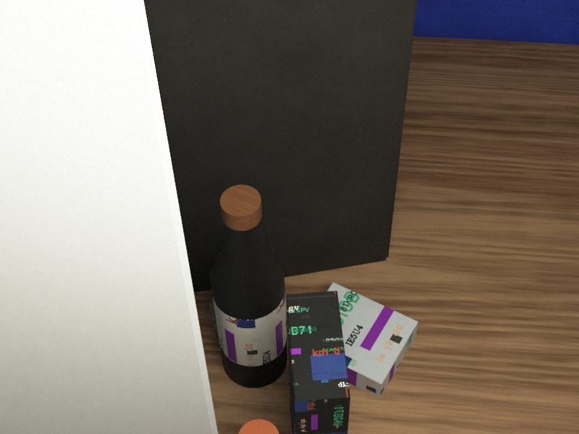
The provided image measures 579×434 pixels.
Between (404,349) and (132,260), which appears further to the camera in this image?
(404,349)

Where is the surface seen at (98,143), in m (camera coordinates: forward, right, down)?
(0.342, -0.070, -0.027)

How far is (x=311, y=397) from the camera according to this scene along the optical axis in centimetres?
64.1

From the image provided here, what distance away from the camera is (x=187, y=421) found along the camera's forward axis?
20.60 inches

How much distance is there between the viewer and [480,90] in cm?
108.2

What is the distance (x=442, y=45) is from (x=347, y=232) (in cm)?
35.3

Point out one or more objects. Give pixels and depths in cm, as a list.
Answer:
- bottle (249, 294): 73.7 cm

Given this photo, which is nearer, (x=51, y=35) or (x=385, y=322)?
(x=51, y=35)

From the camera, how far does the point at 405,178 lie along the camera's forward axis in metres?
1.002

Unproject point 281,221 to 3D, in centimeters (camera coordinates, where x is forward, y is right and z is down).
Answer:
(85.5, -0.7, 0.4)

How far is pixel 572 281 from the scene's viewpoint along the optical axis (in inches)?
36.08

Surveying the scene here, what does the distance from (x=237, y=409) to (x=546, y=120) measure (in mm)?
485

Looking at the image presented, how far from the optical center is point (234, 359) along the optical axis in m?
0.818

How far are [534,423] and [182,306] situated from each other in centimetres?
49.0

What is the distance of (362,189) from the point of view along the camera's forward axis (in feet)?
2.758

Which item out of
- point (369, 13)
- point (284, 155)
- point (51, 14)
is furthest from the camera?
point (284, 155)

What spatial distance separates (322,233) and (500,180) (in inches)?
9.13

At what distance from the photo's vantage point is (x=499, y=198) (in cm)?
98.3
